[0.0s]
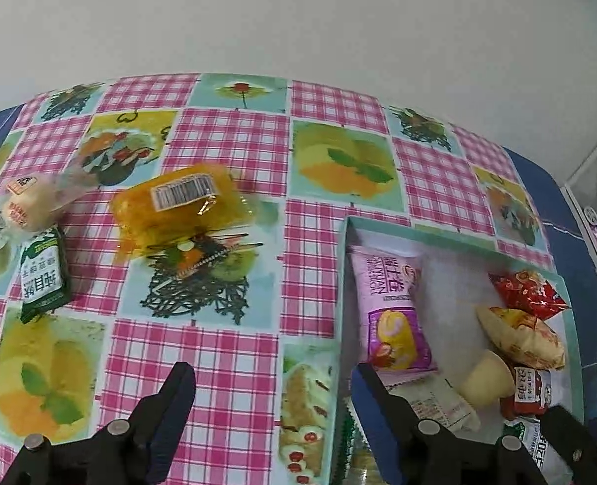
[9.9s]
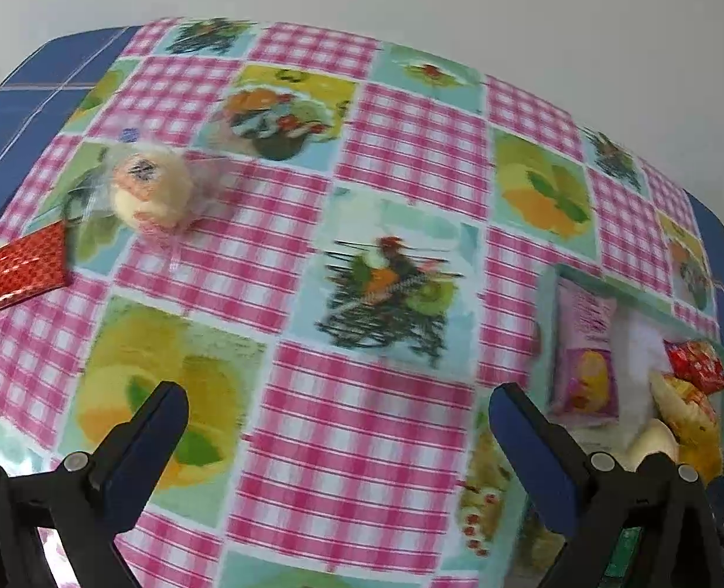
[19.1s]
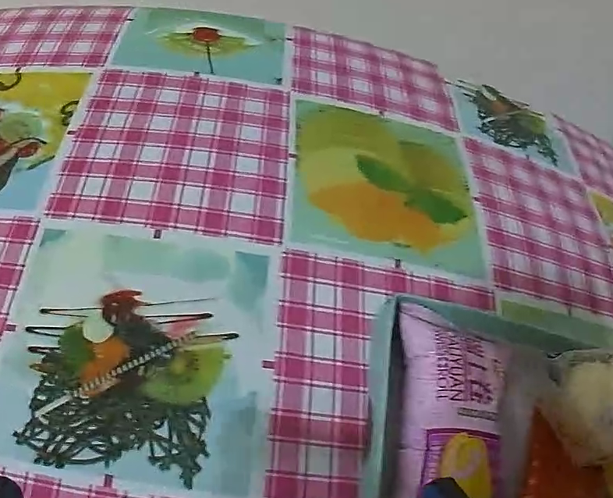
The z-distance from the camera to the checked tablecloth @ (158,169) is 25 cm.
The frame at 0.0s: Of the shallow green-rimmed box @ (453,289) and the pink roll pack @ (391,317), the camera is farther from the shallow green-rimmed box.
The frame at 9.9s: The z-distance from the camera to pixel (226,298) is 21 cm.
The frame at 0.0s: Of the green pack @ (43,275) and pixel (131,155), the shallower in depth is the green pack @ (43,275).
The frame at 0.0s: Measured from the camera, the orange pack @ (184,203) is 20 cm away.
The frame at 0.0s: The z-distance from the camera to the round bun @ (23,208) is 17 cm.
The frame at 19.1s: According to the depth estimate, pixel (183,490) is 16 cm from the camera.
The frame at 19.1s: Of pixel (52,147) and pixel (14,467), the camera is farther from pixel (52,147).
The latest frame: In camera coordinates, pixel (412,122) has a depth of 32 cm.
